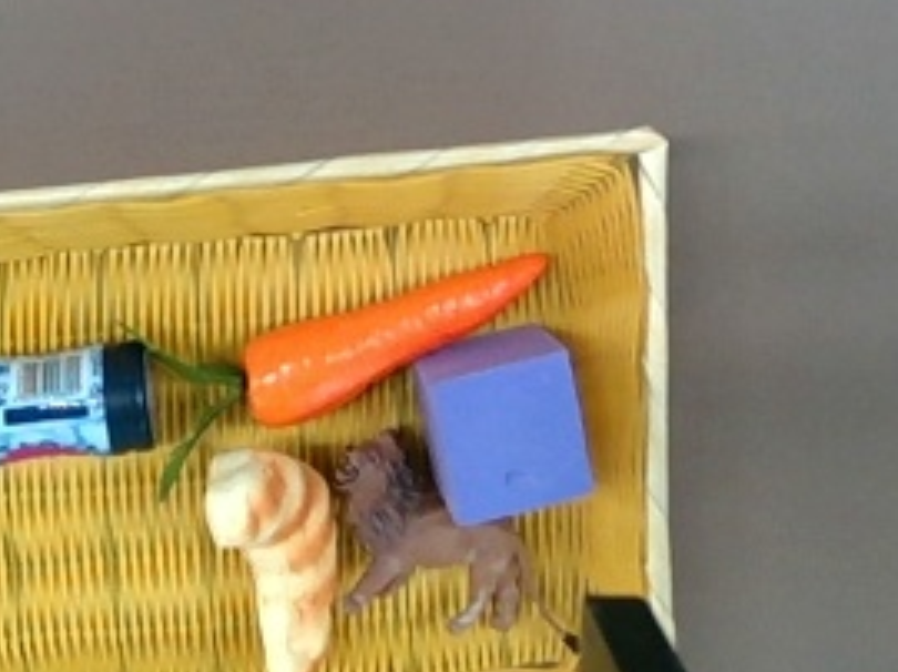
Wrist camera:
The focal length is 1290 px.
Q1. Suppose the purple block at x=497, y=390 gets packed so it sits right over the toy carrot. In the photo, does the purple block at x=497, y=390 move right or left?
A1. left

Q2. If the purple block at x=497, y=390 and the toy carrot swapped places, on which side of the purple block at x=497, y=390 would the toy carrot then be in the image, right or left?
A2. right

